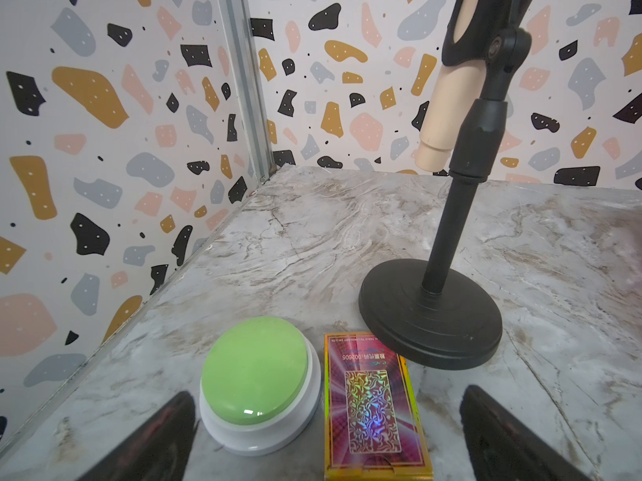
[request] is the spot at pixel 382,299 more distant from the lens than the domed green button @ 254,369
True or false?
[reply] True.
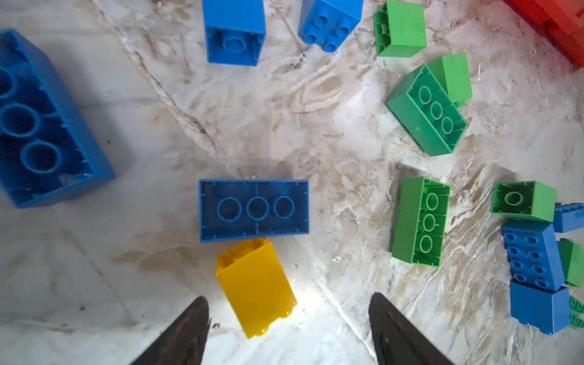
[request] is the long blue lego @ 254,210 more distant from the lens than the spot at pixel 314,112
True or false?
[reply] False.
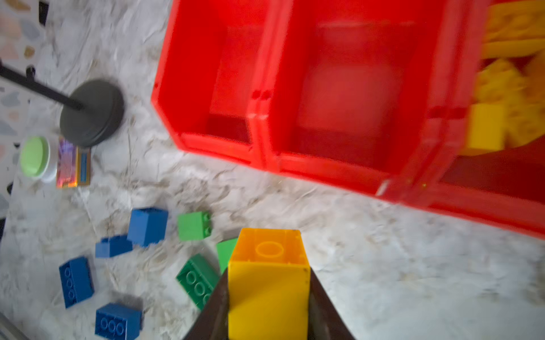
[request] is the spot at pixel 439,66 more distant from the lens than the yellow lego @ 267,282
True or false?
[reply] True.
